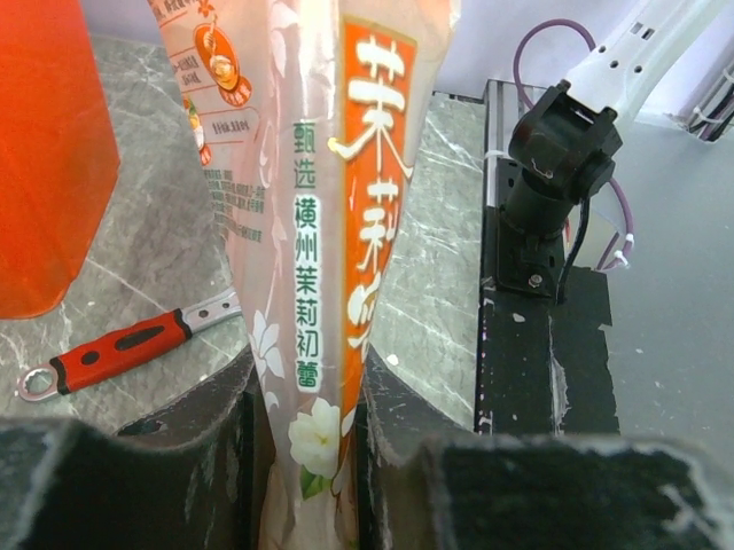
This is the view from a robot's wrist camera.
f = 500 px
**Question:** Determine whether point (x=467, y=489) is positioned at a distance of less than 0.02 m from the camera.
**Answer:** no

**Question:** Tell me if point (x=196, y=55) is nearer to the camera than 0.039 m.
**Answer:** no

**Question:** Depth of point (x=622, y=77) from the viewer, in m? Reply in plain English.
**Answer:** The depth of point (x=622, y=77) is 0.407 m.

**Question:** Camera-to-point (x=606, y=83) range, in m? Reply in plain English.
**Answer:** The camera's distance to point (x=606, y=83) comes out to 0.411 m.

**Question:** How much distance separates the camera from point (x=241, y=342), in m? Reply in plain English.
**Answer:** The camera is separated from point (x=241, y=342) by 0.424 m.

**Question:** Estimate the camera's range to point (x=607, y=432). [m] Reply in plain English.
**Answer:** The depth at point (x=607, y=432) is 0.409 m.

